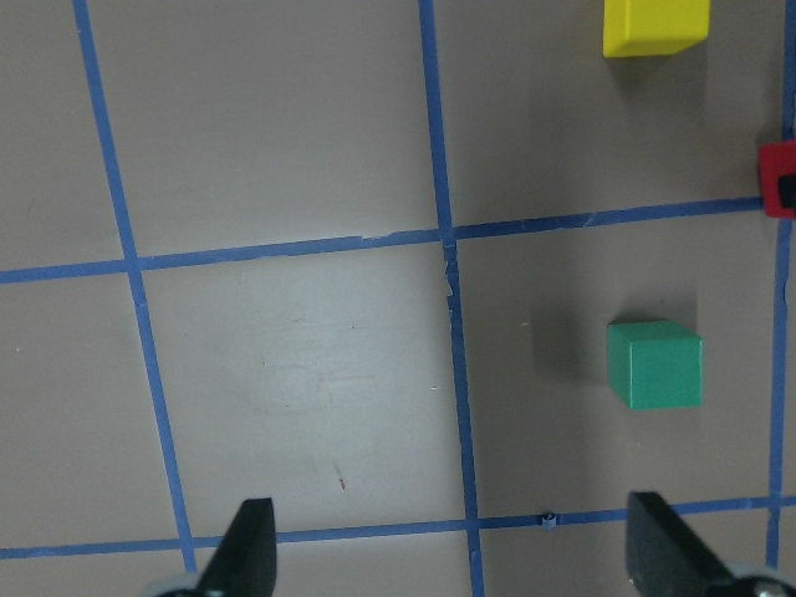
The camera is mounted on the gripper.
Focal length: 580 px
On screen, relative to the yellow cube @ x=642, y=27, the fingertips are lower.
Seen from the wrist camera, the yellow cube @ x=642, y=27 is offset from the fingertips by 131 mm to the right.
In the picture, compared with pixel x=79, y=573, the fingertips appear higher.
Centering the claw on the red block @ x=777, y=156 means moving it 232 mm to the right and 127 mm up.
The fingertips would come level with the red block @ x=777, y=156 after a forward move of 234 mm.
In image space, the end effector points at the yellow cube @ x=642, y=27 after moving up.
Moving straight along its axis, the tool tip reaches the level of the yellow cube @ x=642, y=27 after 210 mm.
